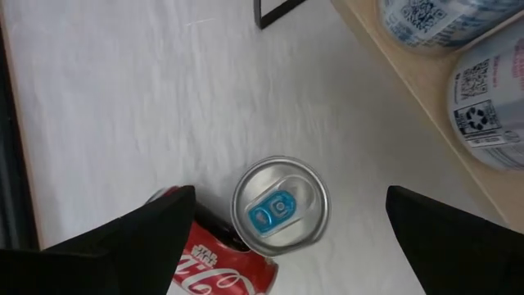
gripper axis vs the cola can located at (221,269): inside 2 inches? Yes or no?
no

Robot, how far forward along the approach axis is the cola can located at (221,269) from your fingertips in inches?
2.4 inches

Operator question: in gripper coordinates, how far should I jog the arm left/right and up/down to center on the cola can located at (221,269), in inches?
1.7 inches left; 3.9 inches down

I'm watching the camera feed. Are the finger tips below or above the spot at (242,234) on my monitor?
above

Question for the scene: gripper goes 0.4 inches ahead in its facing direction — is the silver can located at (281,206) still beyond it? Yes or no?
yes

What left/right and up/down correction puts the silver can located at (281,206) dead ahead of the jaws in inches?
0.1 inches left; 0.7 inches down

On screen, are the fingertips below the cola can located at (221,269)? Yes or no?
no

